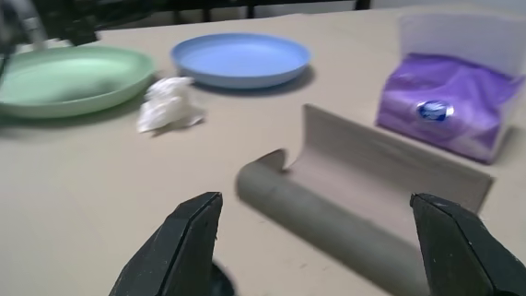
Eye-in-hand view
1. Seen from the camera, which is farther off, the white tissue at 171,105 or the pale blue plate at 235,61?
pale blue plate
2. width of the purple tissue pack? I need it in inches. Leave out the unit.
4.3
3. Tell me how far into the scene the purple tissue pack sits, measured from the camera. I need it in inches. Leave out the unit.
13.0
